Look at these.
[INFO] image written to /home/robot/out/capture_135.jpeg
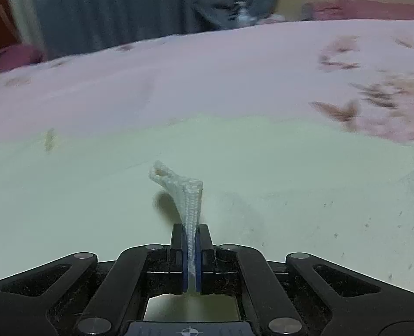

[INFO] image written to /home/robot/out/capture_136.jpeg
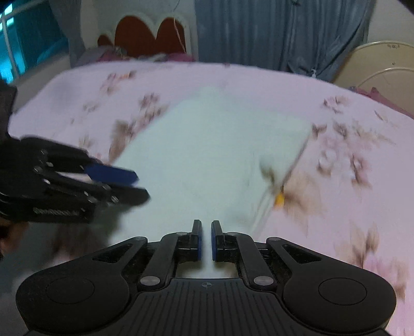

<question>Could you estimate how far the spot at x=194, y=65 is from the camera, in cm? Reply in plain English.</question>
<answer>It's roughly 49.2 cm from the lens.</answer>
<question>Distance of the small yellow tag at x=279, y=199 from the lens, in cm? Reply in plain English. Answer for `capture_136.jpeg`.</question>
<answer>About 19.2 cm.</answer>
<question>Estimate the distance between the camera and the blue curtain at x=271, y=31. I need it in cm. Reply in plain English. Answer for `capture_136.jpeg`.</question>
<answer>104.4 cm or so.</answer>
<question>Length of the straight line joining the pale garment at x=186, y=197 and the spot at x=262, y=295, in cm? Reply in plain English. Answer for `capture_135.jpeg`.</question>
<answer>Best guess: 9.3 cm.</answer>
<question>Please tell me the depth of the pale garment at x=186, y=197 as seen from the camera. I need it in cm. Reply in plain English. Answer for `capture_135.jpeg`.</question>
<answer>It's roughly 16.1 cm from the lens.</answer>
